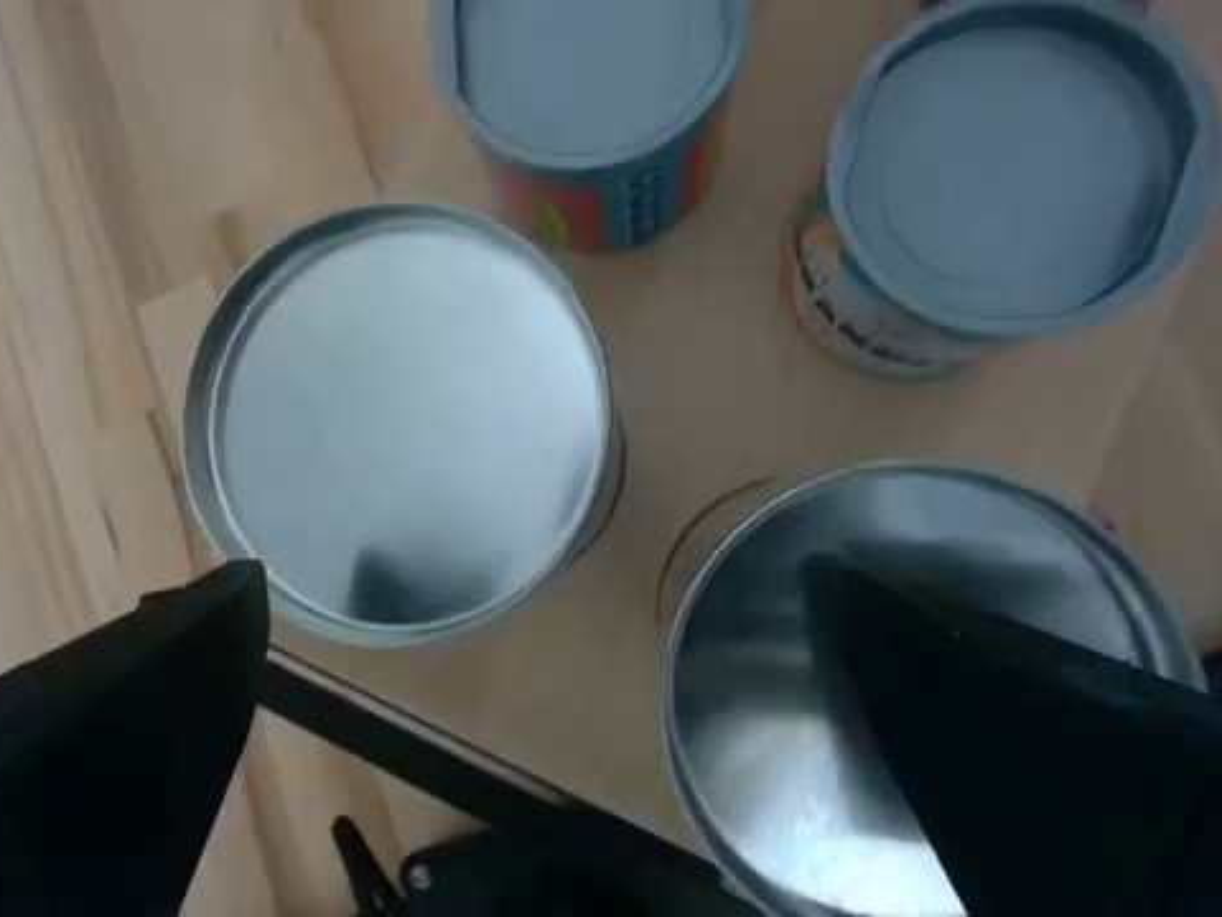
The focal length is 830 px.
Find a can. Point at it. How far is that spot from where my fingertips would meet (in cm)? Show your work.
Where the fingertips would meet: at (573, 610), depth: about 11.0 cm
Can: at (403, 454), depth: about 13.3 cm
Ahead = object depth - fingertip depth = 13.3 - 11.0 = 2.3 cm
Right of the fingertips: about -2.5 cm
Down from the fingertips: about -2.1 cm
Straight-line distance = sqrt(ahead^2 + right^2 + down^2) = sqrt(2.3^2 + (-2.5)^2 + (-2.1)^2) = 4.0 cm
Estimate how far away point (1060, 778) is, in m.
0.072
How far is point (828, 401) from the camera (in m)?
0.216
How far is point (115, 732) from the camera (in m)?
0.070
